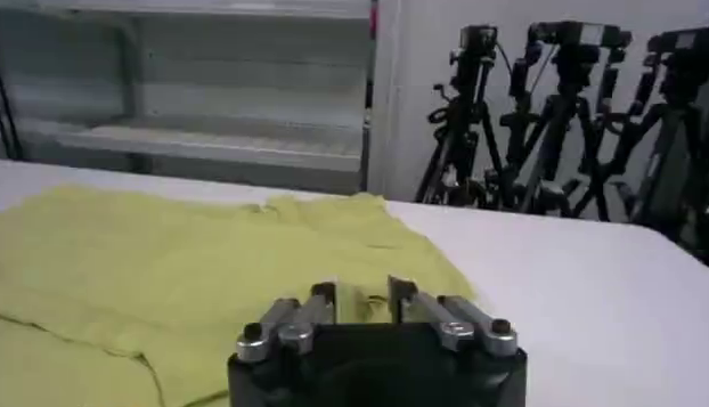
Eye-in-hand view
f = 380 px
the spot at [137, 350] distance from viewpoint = 9 in
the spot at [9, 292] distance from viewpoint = 11 in
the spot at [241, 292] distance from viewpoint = 12 in
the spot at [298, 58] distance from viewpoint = 50 in
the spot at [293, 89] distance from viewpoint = 51 in
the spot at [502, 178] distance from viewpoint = 41 in
